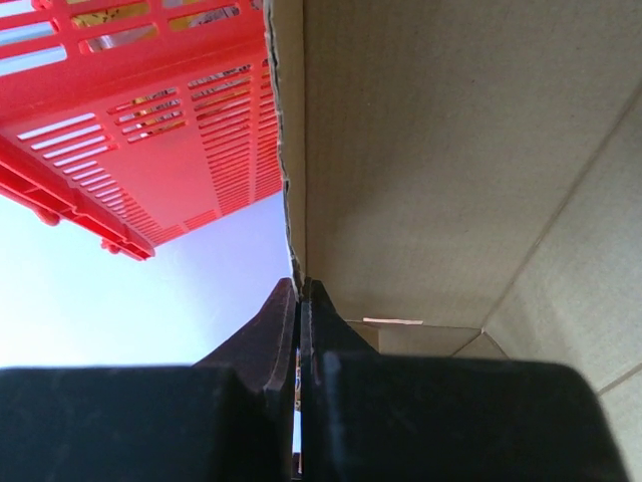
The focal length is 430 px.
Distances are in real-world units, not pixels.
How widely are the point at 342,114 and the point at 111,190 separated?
278mm

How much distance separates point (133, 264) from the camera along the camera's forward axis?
688 mm

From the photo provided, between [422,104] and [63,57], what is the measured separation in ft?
0.665

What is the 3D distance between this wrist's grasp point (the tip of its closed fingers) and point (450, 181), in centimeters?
7.6

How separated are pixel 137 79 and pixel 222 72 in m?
0.053

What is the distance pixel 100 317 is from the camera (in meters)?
0.678

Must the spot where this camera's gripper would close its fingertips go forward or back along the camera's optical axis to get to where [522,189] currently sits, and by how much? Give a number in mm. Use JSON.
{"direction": "forward", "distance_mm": 22}

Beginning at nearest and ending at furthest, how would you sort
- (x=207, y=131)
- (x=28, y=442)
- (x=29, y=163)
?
(x=28, y=442) → (x=29, y=163) → (x=207, y=131)

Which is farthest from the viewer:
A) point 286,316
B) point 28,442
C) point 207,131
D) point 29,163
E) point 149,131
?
point 207,131

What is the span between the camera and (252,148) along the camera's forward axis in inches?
15.98

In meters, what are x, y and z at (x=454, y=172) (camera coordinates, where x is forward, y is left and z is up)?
(0.163, -0.050, 0.026)

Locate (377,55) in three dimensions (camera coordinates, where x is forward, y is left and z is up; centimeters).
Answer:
(12.5, -1.6, 5.4)

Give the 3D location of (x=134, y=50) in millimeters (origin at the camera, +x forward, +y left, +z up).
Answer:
(229, 102, 104)

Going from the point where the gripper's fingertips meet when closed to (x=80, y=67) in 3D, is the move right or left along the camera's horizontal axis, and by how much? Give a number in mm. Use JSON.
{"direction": "left", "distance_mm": 114}

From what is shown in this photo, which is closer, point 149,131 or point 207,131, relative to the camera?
point 149,131

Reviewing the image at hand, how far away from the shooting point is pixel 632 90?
5.50 inches

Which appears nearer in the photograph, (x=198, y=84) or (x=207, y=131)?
(x=198, y=84)

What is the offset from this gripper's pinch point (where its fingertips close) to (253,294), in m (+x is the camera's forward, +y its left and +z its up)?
(0.581, 0.102, -0.074)

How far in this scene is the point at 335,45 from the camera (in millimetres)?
120

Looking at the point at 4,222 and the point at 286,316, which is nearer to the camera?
the point at 286,316

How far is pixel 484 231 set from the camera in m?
0.187

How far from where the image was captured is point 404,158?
155 millimetres

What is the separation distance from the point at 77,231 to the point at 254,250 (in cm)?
28.6

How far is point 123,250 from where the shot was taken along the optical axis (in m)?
0.492

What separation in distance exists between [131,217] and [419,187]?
35.7 cm

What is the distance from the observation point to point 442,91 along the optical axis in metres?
0.138

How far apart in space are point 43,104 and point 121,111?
0.143ft
